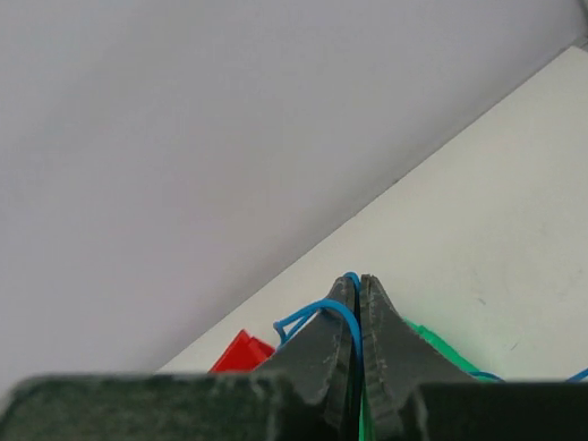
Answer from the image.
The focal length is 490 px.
**Question:** So which is further, pixel (547, 155) or pixel (258, 305)?
**Answer:** Pixel (258, 305).

**Question:** So which is further, pixel (131, 221) or pixel (9, 340)?
**Answer:** Pixel (9, 340).

**Question:** So which is further, pixel (525, 315) or pixel (429, 206)?
**Answer:** Pixel (429, 206).

